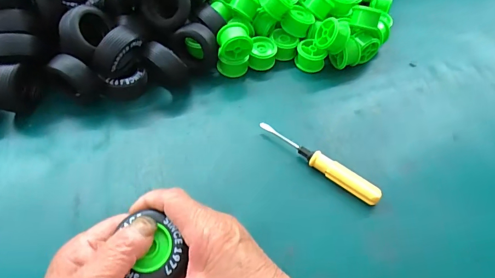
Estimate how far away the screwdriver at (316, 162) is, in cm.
34.1
